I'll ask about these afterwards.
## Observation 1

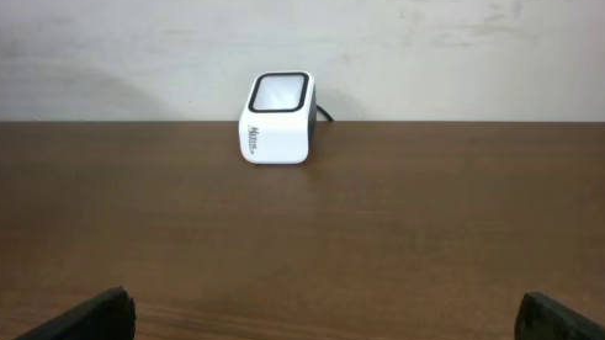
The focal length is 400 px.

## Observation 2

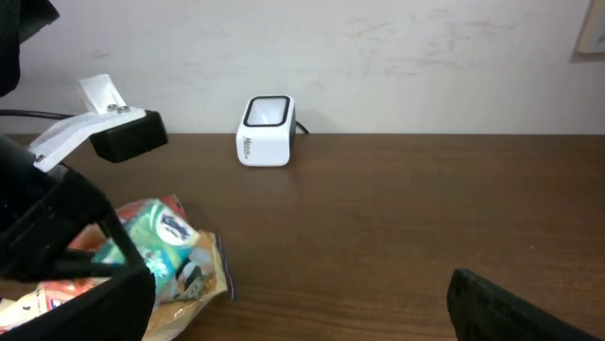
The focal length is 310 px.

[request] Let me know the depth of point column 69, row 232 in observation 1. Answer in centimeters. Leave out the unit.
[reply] 44.2
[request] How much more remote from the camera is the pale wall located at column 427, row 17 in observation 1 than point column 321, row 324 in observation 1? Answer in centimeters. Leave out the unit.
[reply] 23.5
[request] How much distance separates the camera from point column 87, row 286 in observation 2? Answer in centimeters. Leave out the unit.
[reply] 23.2
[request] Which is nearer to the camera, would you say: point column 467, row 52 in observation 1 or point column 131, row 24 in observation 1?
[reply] point column 467, row 52 in observation 1
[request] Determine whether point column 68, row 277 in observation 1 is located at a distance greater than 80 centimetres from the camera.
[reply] No
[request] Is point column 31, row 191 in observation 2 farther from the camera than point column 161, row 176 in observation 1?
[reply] No
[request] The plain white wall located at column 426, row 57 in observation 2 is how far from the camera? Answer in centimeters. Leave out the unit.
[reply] 53.6
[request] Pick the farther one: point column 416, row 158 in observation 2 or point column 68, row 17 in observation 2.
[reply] point column 68, row 17 in observation 2
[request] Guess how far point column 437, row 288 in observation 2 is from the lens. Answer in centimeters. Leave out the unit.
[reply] 28.9
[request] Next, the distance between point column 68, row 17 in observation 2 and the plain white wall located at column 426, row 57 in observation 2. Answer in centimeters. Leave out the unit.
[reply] 69.9
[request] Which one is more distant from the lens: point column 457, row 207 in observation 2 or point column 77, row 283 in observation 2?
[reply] point column 457, row 207 in observation 2
